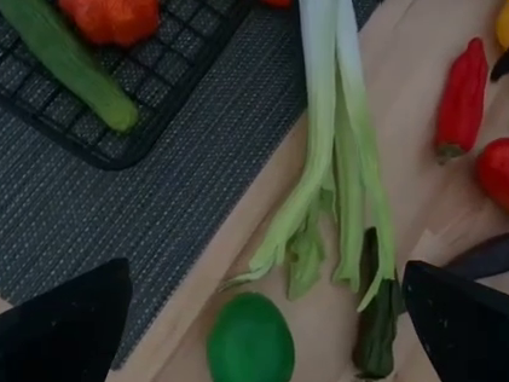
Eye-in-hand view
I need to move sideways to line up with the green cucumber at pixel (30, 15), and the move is 16.9 cm left.
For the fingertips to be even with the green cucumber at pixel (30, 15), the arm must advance 23.2 cm.
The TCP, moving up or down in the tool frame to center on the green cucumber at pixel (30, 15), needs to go 9.7 cm up.
